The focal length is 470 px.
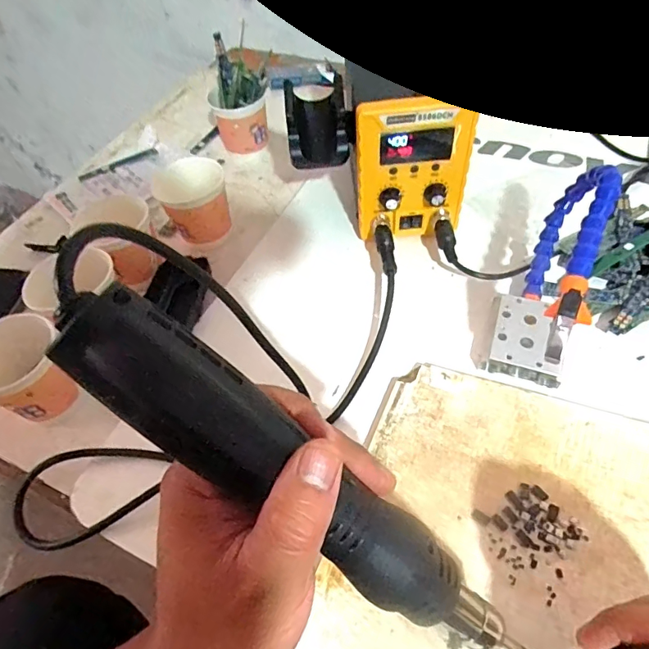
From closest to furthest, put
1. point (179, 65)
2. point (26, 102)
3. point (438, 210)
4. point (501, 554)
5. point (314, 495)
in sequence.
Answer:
point (314, 495) < point (501, 554) < point (438, 210) < point (179, 65) < point (26, 102)

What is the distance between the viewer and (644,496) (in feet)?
0.98

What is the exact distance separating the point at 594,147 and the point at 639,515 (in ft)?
1.34

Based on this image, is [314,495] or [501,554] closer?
[314,495]

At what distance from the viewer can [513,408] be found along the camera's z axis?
1.115 feet

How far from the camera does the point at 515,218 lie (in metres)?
0.47

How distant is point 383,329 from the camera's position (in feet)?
1.25

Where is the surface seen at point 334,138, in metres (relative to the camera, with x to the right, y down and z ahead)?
(0.009, -0.166, 0.420)

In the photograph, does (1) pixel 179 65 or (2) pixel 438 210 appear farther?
(1) pixel 179 65

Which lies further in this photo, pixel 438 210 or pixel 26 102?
pixel 26 102

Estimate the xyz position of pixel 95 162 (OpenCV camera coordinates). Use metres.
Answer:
(-0.291, -0.206, 0.598)

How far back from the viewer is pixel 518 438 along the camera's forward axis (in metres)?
0.33

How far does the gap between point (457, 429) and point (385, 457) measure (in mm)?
56

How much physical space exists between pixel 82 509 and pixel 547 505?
312 mm

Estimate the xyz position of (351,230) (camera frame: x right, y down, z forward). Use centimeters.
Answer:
(2.8, -9.6, 47.9)

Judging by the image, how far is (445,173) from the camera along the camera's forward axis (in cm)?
40.6

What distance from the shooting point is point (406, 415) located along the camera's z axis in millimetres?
343

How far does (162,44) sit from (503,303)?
869mm

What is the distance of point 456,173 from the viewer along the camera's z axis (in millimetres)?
407

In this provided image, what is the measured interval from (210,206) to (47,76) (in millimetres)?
1019

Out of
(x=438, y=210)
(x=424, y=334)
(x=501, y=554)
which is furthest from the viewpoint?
(x=438, y=210)

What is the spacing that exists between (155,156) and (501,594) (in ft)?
1.94

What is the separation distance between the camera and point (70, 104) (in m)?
1.18
